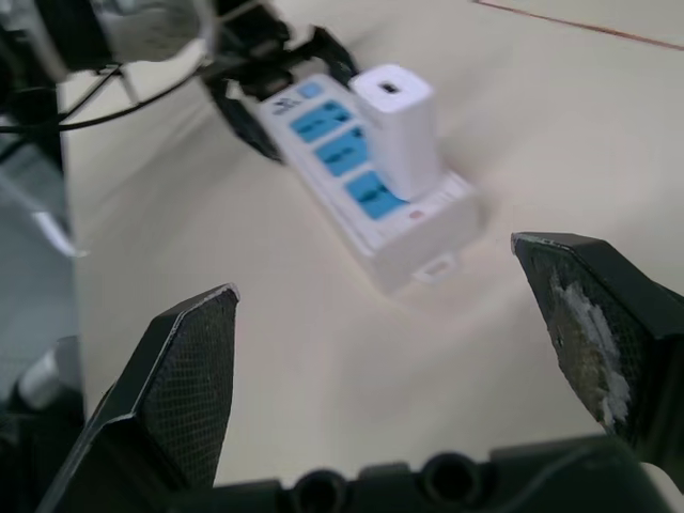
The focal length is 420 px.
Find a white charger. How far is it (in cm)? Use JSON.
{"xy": [395, 100], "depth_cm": 16.2}
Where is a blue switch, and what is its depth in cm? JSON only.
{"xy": [367, 189], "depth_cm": 20.2}
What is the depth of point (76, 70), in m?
0.304
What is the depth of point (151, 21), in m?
0.288
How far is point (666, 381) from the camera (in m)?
0.058
